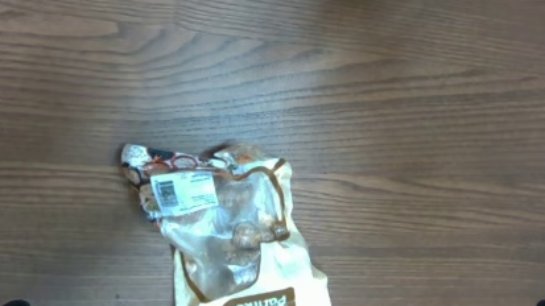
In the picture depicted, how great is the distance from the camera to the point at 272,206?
0.380 meters

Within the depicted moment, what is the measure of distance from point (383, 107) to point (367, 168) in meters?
0.063

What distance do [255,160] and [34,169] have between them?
0.186 m

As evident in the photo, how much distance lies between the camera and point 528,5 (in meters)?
0.483

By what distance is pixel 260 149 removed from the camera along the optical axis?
40.3 cm

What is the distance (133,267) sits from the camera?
37.4 cm

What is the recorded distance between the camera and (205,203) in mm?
352

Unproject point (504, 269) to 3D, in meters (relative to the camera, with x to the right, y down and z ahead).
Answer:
(0.264, 0.133, 0.489)

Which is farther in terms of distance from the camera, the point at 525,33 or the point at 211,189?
the point at 525,33

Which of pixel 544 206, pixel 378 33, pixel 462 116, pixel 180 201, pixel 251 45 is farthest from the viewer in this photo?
pixel 544 206

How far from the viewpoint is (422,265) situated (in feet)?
1.502

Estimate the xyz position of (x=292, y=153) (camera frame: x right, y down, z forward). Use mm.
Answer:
(18, 1, 412)

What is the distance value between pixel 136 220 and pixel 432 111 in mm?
314

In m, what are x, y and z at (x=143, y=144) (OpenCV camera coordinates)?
(-0.114, -0.007, 0.373)

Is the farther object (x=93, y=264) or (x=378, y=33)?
(x=378, y=33)

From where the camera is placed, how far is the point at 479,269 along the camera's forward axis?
1.571 ft

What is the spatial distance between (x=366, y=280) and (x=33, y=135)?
34.2 cm

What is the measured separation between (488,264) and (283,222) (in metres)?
0.259

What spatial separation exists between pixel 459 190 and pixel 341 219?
5.56 inches

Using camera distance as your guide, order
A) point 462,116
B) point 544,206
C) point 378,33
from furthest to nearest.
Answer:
1. point 544,206
2. point 462,116
3. point 378,33

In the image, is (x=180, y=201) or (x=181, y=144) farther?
(x=181, y=144)

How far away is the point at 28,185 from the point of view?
348mm

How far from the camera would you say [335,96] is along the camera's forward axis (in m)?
0.423
